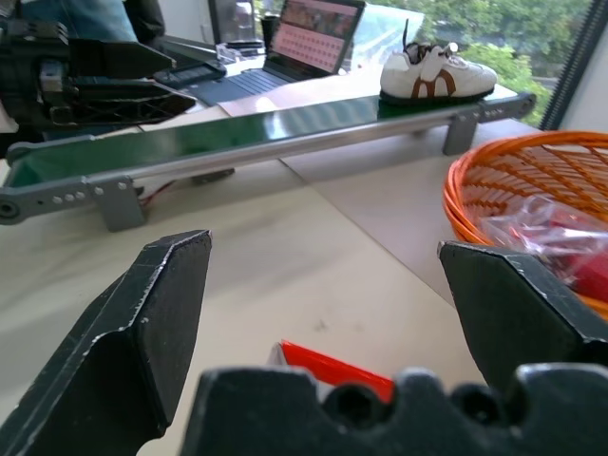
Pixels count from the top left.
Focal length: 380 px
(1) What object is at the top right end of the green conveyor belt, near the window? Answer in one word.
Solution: Shoe
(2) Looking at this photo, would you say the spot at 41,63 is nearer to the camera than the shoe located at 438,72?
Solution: Yes.
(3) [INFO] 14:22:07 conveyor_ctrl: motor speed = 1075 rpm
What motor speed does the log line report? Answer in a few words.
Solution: 1075 rpm
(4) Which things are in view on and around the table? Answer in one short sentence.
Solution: There is a conveyor belt, a white and brown shoe, an open laptop, an orange basket with a plastic-wrapped item, a red-edged object and black gripper jaws.
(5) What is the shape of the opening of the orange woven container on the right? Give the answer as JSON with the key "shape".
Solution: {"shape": "round"}
